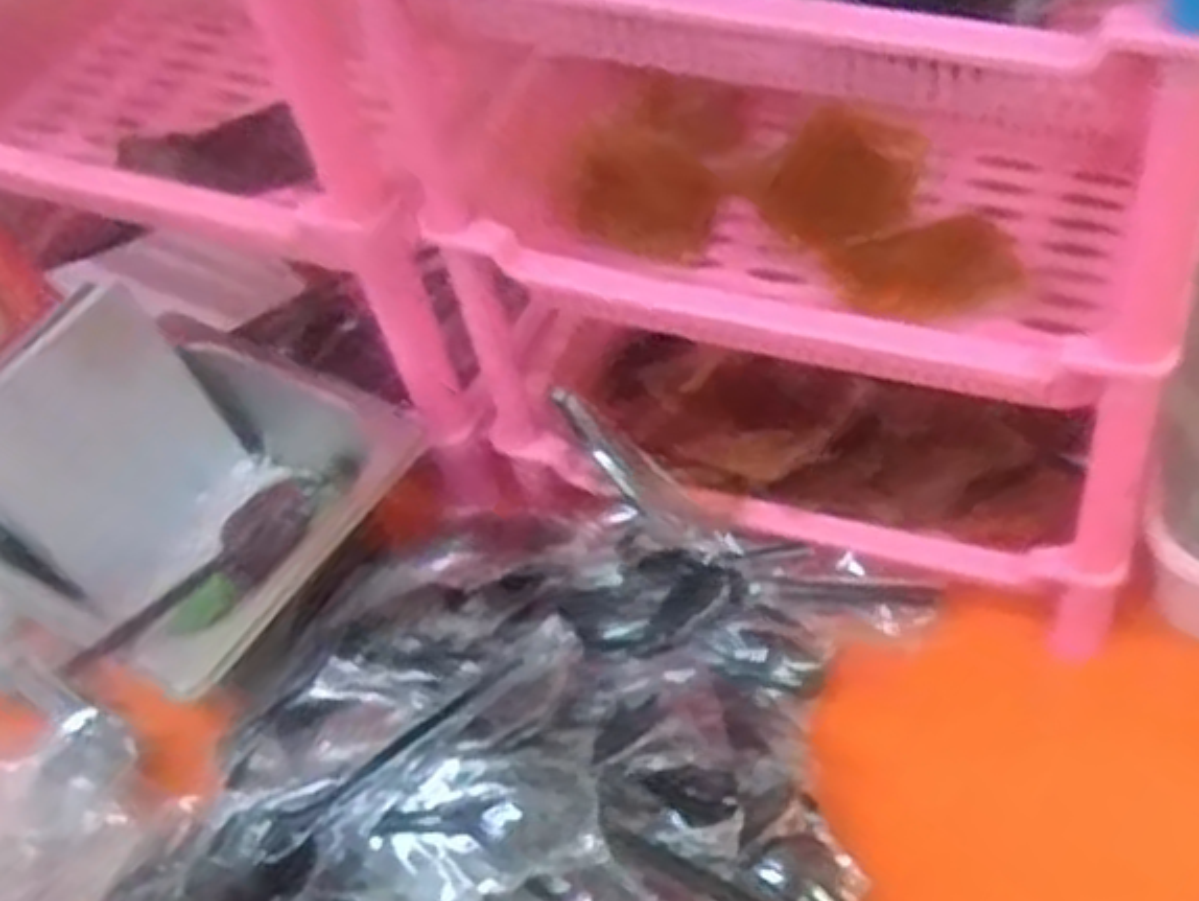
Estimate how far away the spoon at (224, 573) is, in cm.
61.9
